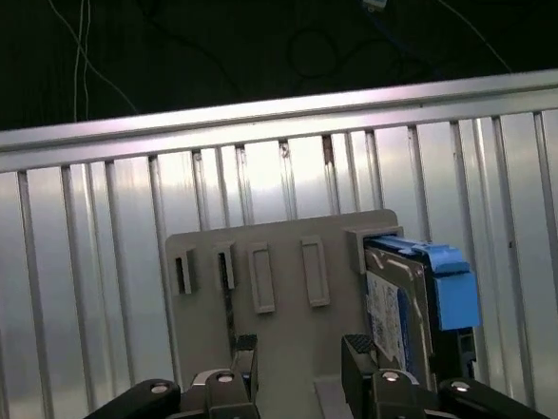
The distance from the camera to the point at (x=139, y=27) is 116.7 centimetres.
From the viewpoint of this photo, the hard drive at (x=403, y=302) is 22.3 centimetres away.
Measured from the camera, the point at (x=427, y=159) is 34.9 centimetres away.
The actual distance between the point at (x=139, y=27) and the hard drive at (x=403, y=302) is close to 124.4 centimetres.
The estimated depth of the point at (x=160, y=243) from the camera is 34.5 centimetres.
Measured from the camera, the point at (x=322, y=52) is 117.7 centimetres away.
Of the two, the point at (x=190, y=337) and the point at (x=283, y=4), the farther is the point at (x=283, y=4).
